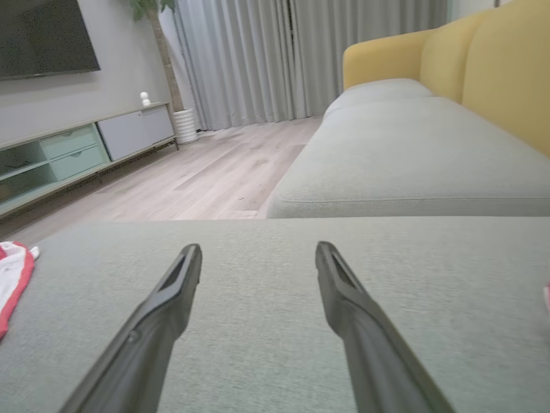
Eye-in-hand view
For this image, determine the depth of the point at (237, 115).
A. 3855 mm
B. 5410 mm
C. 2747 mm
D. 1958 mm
A
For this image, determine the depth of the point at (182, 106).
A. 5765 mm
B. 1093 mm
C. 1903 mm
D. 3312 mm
D
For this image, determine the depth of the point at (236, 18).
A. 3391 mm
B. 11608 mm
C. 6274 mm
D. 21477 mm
A
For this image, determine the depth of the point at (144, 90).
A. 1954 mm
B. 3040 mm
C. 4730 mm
B
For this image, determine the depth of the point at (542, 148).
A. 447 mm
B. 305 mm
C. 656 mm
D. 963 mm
C
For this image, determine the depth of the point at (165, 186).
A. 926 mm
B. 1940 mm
B
